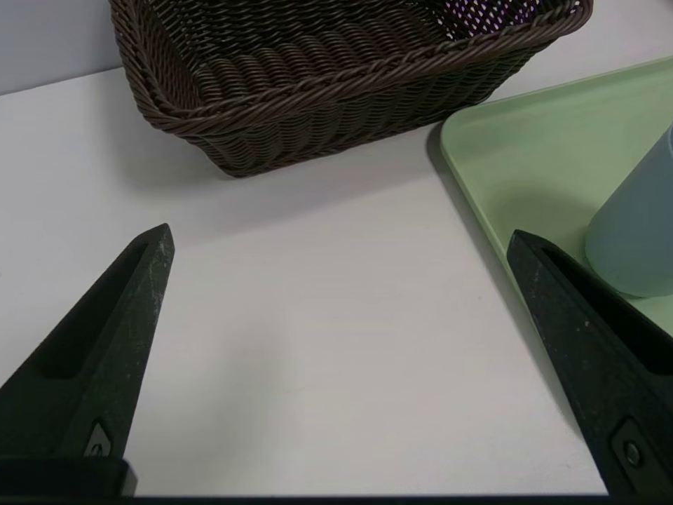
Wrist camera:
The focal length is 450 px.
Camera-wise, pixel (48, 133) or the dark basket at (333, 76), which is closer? The dark basket at (333, 76).
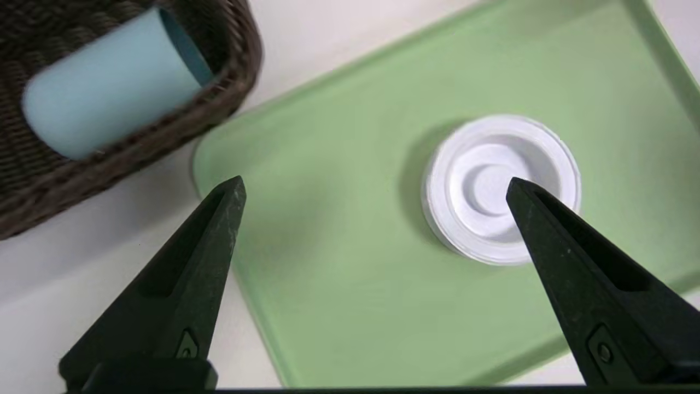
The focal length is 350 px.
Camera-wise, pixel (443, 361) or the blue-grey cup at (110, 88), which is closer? The blue-grey cup at (110, 88).
